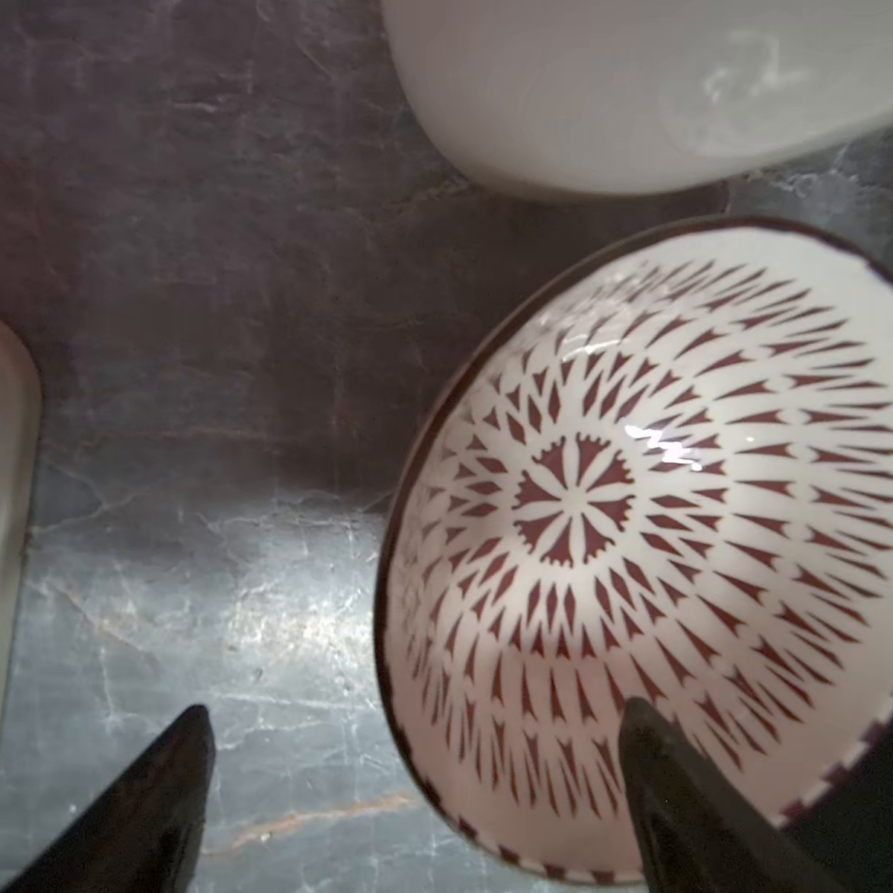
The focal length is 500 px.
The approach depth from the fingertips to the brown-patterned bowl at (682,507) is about five centimetres.
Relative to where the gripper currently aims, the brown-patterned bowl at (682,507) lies seven centimetres to the right and two centimetres up.
